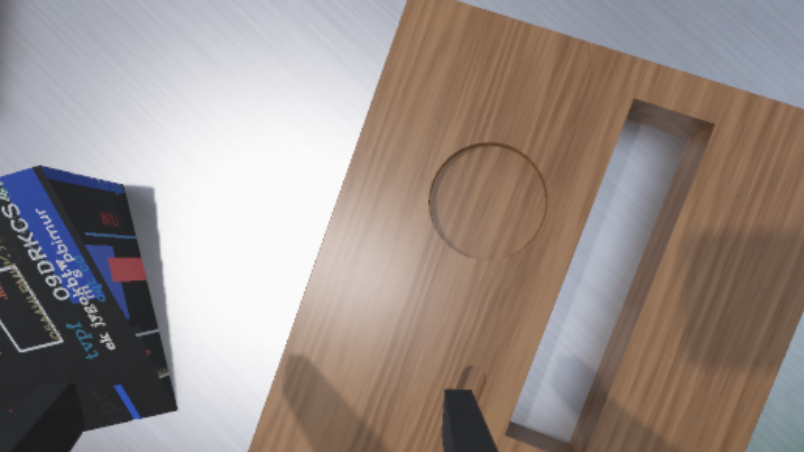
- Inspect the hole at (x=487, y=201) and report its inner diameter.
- 3.6 centimetres
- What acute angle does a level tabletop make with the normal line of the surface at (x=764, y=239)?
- 90°
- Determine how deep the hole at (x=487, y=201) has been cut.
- 0.6 centimetres
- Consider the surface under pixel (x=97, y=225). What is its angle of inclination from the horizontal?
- 90°
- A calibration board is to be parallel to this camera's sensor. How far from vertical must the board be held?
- 83°
